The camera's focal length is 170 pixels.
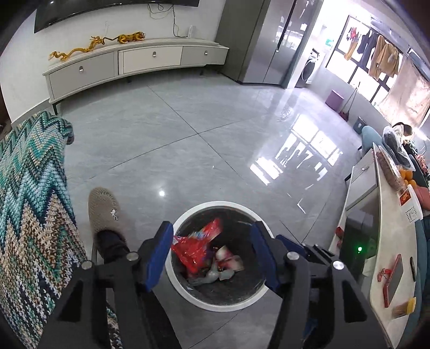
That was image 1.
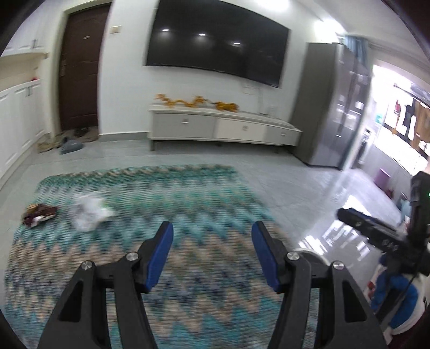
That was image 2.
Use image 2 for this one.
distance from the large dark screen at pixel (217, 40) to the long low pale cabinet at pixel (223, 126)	37 in
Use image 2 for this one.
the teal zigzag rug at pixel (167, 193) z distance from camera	14 in
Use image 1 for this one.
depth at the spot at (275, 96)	66 in
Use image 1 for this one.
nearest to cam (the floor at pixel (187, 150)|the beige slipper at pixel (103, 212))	the beige slipper
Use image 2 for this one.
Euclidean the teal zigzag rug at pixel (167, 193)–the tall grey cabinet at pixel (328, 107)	79 in
